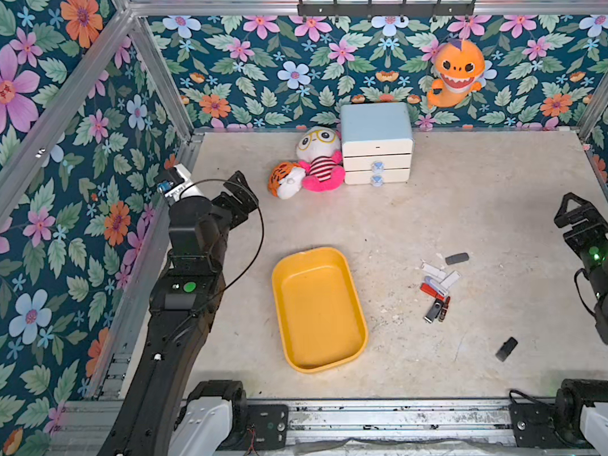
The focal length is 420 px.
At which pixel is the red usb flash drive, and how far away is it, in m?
(428, 288), 0.919 m
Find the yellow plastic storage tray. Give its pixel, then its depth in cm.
(322, 325), 88.0 cm
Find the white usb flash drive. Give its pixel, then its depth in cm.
(428, 270), 94.7 cm
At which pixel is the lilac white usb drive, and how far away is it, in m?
(453, 276), 0.943 m
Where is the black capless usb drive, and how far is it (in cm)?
(503, 352), 83.2 cm
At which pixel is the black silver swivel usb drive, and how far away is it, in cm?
(437, 310), 88.5 cm
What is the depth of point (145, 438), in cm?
41.9
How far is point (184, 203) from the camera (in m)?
0.58
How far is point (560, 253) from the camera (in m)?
0.98
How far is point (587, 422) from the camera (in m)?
0.63
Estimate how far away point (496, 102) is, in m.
1.20
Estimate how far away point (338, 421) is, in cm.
76.5
